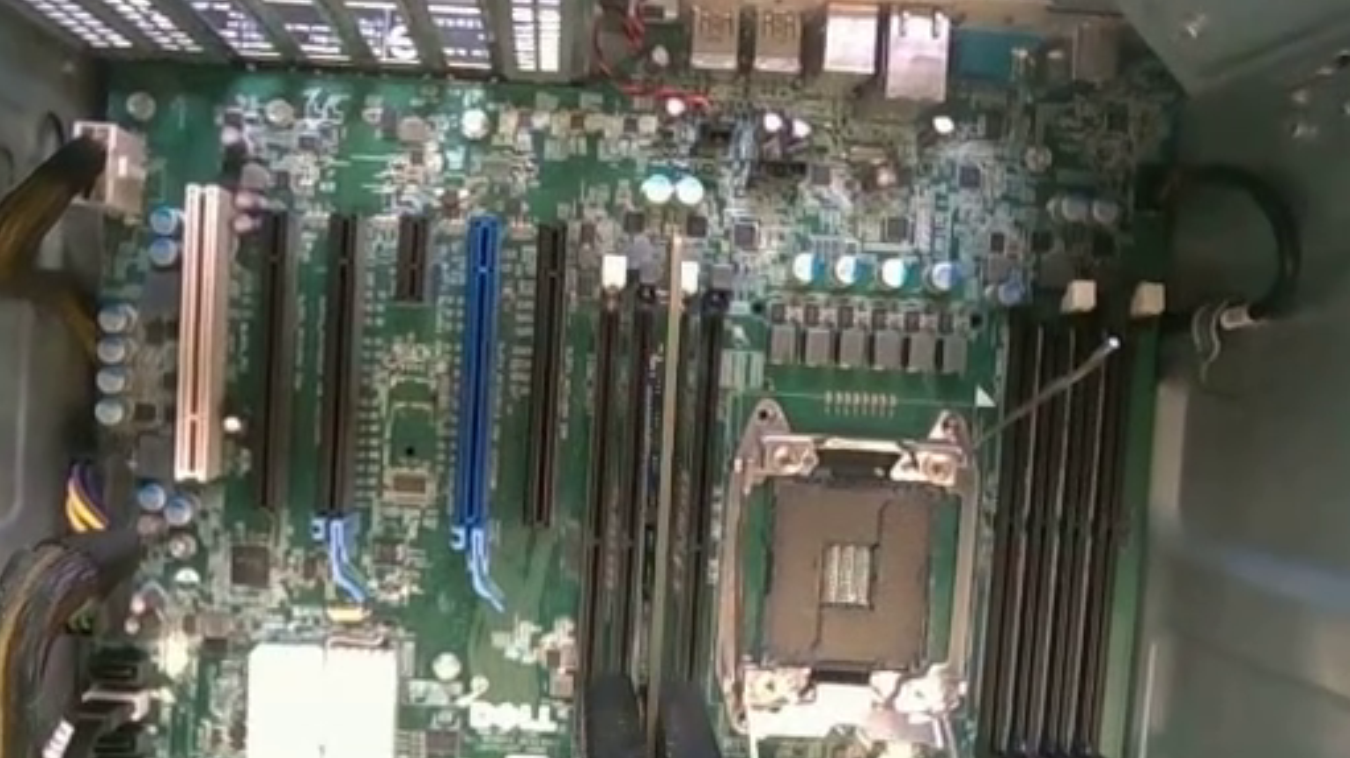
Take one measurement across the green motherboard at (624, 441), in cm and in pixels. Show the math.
Real size ≈ 26.4 cm
Edges: (114, 464), (998, 425)
Apparent size = √((998 - 114)² + (464 - 425)²) = 885 px
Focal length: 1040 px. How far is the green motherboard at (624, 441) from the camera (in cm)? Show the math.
Distance = focal length · real size / apparent size = 1040 · 26.4 / 885 = 31.0 cm
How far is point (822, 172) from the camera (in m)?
0.311
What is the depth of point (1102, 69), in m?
0.288
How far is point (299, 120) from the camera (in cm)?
30.8
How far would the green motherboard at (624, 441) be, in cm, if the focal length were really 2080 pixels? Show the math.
Distance = focal length · real size / apparent size = 2080 · 26.4 / 885 = 62.0 cm
